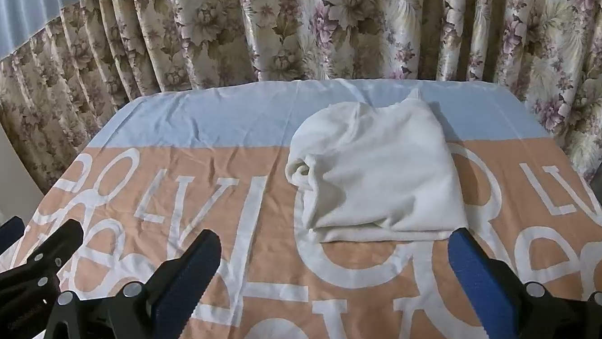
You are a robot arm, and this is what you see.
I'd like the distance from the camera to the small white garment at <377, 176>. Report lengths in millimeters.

Depth: 318mm.

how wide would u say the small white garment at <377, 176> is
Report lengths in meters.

About 0.195m, judging by the image.

